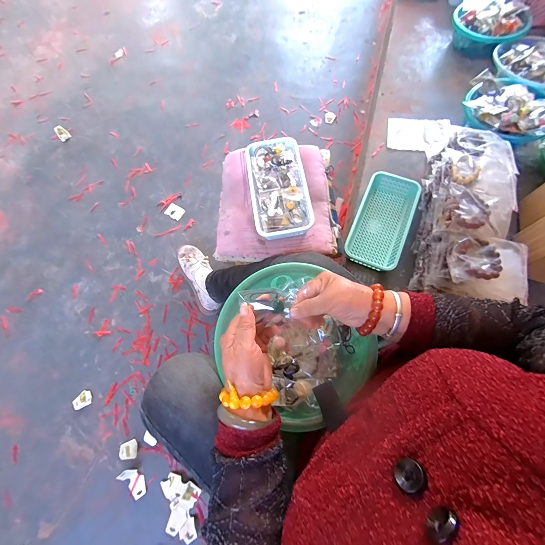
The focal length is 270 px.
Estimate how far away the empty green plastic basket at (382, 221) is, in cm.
70.2
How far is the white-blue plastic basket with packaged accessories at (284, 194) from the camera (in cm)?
64.5
